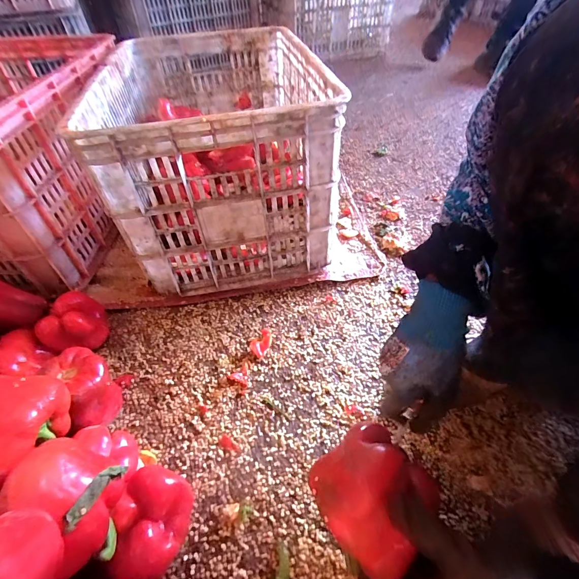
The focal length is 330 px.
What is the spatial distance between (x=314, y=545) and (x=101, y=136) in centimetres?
51.4

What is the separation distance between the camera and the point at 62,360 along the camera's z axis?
43.6cm

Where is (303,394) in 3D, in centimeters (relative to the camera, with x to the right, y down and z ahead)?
(2.1, 15.2, 47.7)

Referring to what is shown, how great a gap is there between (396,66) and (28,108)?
4.856ft

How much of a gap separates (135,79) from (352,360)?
726 mm

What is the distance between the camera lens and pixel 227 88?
793 millimetres

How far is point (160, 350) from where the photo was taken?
0.535 meters

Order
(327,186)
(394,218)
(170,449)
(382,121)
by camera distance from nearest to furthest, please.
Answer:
1. (170,449)
2. (327,186)
3. (394,218)
4. (382,121)

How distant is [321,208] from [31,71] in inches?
32.35

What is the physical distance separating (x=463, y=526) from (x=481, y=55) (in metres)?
1.693

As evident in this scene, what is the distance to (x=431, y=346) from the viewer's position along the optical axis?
0.326 metres

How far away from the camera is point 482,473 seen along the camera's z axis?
0.401 metres

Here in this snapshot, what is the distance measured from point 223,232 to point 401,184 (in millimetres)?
539

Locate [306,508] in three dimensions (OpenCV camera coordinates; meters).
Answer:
(0.019, 0.257, 0.386)

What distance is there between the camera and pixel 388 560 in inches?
10.96

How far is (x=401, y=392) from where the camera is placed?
335 mm

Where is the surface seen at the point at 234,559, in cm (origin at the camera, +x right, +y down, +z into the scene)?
(-6.0, 29.3, 35.9)

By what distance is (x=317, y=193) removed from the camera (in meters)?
0.489

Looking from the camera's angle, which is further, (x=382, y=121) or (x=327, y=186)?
(x=382, y=121)

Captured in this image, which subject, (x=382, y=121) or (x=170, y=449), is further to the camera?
(x=382, y=121)

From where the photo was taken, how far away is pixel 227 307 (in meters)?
0.585

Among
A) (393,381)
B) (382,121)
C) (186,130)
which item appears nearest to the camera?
(393,381)
